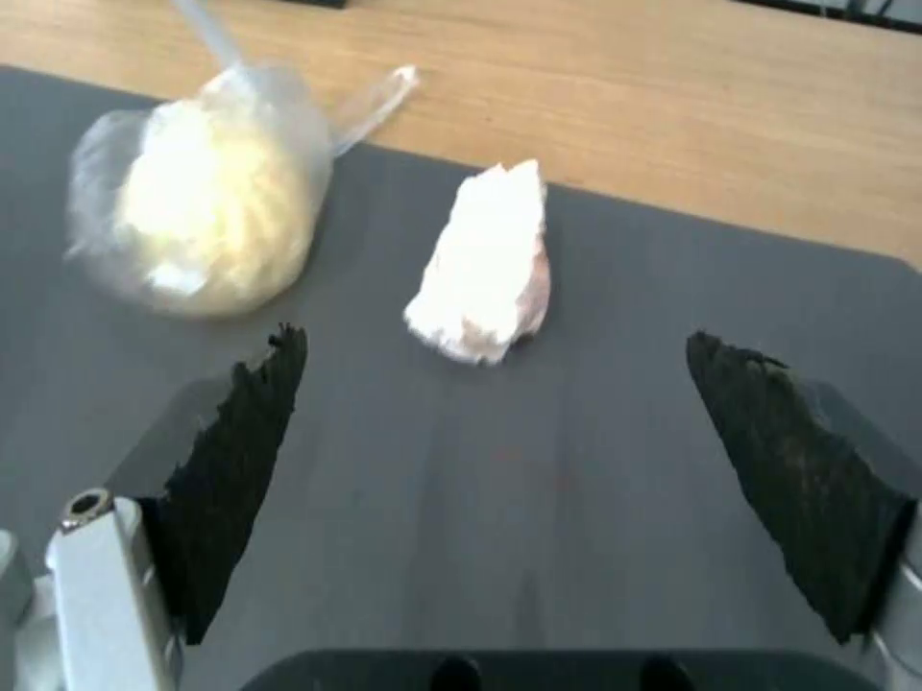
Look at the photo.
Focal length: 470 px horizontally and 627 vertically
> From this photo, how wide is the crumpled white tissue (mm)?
54
